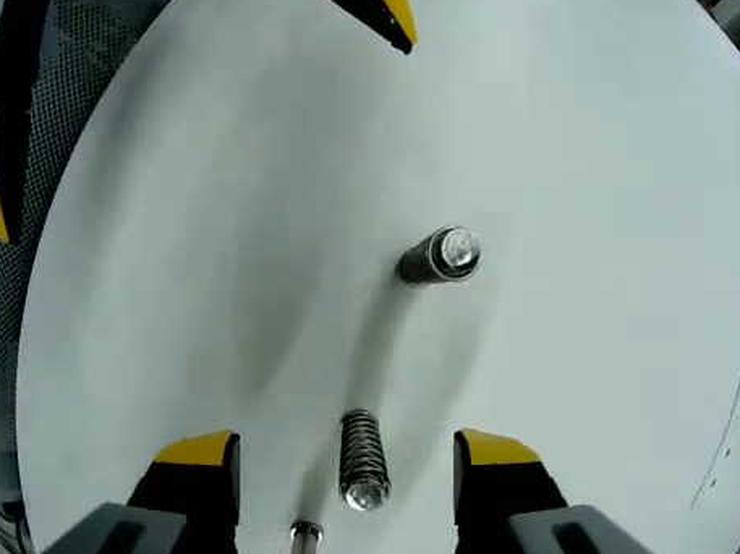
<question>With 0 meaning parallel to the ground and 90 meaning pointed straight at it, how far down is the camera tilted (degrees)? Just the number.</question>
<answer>85</answer>
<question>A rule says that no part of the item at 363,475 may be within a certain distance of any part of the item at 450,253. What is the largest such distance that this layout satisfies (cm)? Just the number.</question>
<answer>5.8</answer>
